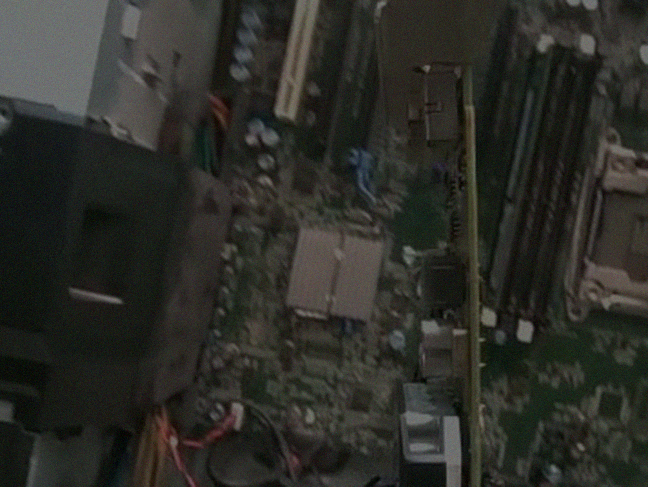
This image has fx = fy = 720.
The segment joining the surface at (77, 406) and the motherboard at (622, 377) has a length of 27.0 cm.
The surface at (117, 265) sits 25.1 cm from the camera.
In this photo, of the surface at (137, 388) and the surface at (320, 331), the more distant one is the surface at (320, 331).
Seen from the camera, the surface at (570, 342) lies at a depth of 36.8 cm.
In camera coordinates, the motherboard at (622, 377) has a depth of 36.6 cm.
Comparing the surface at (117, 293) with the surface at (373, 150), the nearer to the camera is the surface at (117, 293).
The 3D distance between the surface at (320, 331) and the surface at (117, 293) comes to 14.3 cm.
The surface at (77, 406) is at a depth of 24.8 cm.
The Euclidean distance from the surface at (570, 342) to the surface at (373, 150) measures 14.6 cm.
